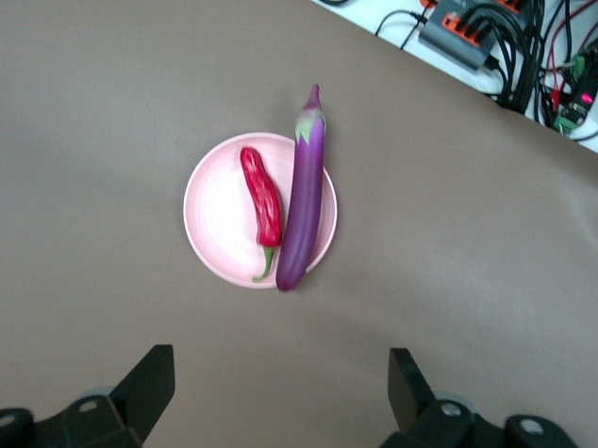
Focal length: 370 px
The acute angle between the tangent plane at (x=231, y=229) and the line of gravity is 89°.
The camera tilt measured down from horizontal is 89°.
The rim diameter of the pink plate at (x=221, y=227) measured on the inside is 18.4 cm.
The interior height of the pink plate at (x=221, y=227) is 1.7 cm.
